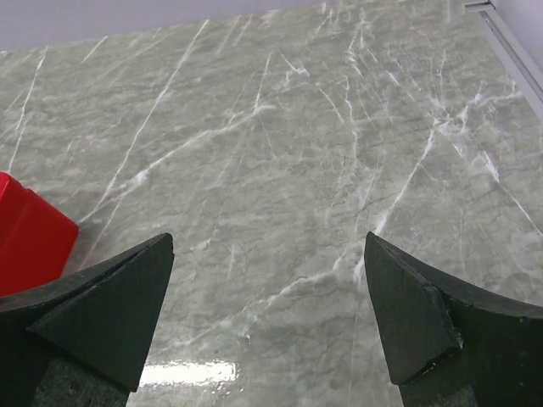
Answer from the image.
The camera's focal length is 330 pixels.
Distance of the red box at pixel 38,236 from the gripper fingertips? (in centimeters)

20.2 centimetres

